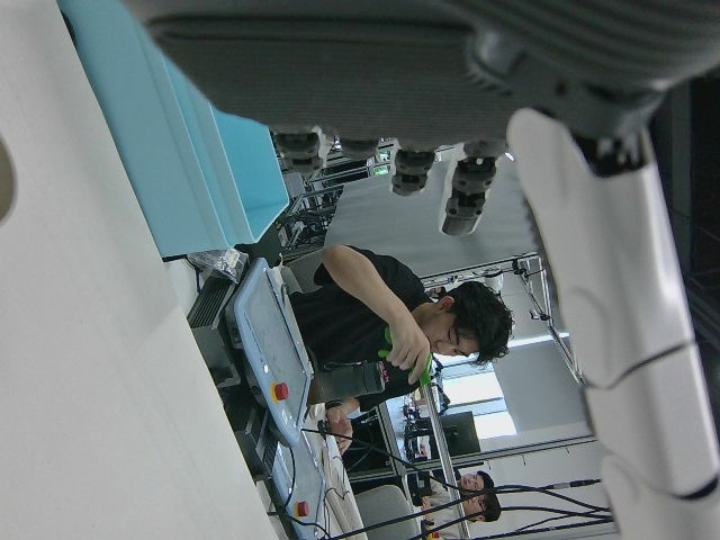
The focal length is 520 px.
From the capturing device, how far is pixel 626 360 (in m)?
0.101

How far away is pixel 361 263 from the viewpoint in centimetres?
130.2

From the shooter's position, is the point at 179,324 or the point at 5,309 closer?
the point at 5,309

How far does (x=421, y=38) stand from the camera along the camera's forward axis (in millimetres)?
75

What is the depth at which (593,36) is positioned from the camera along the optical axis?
6.4cm

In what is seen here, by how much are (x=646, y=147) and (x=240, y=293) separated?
807mm

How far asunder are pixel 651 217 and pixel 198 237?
0.592m

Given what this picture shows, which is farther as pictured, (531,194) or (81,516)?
(81,516)

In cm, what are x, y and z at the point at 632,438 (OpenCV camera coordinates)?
(5.6, 3.5, 10.8)

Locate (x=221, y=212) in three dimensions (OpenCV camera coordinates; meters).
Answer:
(-0.166, -0.066, 0.614)

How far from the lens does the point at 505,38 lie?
7.1 centimetres

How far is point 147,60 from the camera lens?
1.826 ft

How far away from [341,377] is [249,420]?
41.7 cm

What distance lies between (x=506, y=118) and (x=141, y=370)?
54.3cm

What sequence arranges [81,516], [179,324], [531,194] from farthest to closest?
[179,324] > [81,516] > [531,194]

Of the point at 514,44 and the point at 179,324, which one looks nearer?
the point at 514,44

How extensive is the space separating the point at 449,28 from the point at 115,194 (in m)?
0.573

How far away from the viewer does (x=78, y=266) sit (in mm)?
486

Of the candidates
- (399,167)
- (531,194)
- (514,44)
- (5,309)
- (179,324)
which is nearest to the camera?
(514,44)

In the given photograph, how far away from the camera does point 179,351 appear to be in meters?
0.631

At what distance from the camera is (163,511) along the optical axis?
21.18 inches

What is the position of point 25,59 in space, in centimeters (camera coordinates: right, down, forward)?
(-30.7, -19.1, 47.2)

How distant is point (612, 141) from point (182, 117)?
0.569 meters
